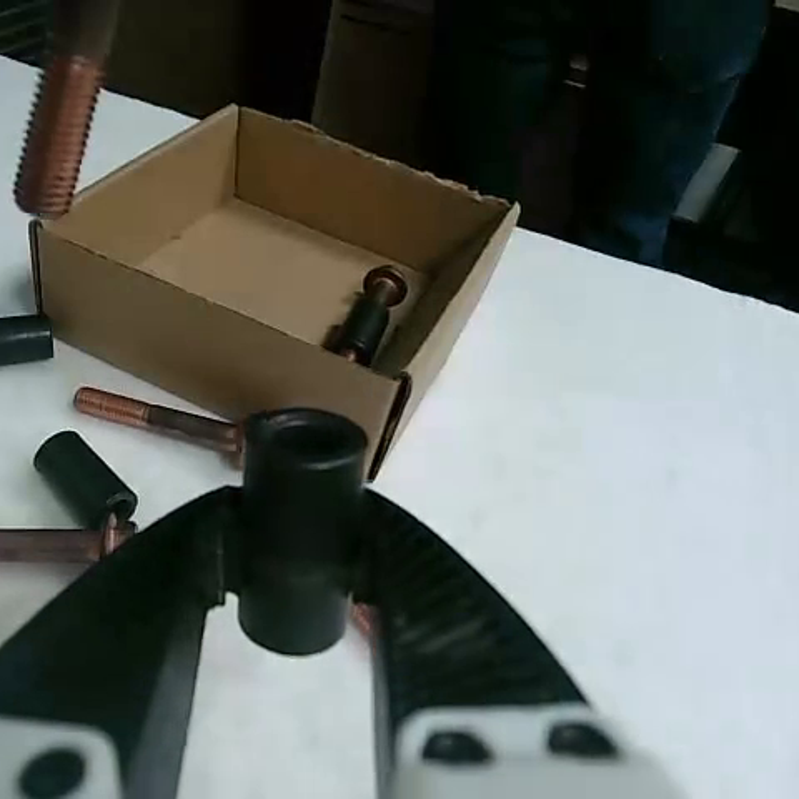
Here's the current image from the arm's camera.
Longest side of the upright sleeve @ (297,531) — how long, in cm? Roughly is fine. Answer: About 4 centimeters.
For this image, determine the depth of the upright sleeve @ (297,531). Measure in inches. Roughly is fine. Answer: About 5 inches.
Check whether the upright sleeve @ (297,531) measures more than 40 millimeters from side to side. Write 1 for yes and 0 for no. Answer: 0
